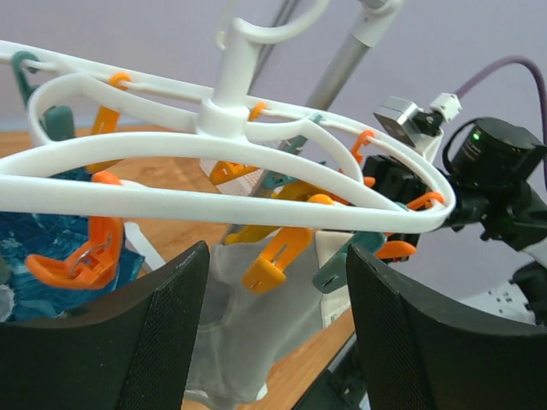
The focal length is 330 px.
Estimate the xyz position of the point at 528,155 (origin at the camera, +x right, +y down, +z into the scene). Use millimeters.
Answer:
(238, -50, 315)

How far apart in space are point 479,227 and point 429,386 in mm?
814

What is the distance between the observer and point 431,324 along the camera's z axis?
0.072 meters

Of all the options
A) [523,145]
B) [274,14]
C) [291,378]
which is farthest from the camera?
[274,14]

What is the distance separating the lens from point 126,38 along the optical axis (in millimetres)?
665

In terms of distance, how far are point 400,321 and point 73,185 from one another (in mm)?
110

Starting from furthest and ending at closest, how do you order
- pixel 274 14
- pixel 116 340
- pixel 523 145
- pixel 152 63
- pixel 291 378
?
pixel 274 14 → pixel 152 63 → pixel 291 378 → pixel 523 145 → pixel 116 340

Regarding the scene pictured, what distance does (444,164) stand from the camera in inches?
13.99

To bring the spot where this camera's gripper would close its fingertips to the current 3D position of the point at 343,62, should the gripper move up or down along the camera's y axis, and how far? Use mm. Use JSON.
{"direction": "up", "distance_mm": 138}

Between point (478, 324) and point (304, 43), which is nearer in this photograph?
point (478, 324)

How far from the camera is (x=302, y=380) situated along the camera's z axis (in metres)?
0.593

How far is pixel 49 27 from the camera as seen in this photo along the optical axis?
1.831 feet

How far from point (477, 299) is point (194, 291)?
579 mm

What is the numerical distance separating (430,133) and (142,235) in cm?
50.4

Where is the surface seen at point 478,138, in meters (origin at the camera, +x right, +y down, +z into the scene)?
(0.191, -0.066, 0.318)

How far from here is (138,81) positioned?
202 mm

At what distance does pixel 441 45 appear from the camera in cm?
72.0

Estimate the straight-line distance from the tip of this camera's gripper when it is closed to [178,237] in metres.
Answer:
0.551

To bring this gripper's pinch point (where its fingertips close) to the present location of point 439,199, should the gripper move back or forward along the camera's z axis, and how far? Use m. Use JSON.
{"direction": "forward", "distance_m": 0.054}

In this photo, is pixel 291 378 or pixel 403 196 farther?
pixel 291 378

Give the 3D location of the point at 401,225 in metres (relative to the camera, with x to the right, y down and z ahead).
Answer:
(0.062, 0.009, 0.169)

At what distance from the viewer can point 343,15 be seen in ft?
2.713

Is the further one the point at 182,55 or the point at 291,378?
the point at 182,55

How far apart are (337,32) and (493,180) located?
0.665 m

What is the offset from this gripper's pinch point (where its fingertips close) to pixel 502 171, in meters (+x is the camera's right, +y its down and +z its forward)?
(0.221, -0.056, 0.176)

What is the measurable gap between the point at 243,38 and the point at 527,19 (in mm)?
743

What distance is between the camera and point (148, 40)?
69.9 cm
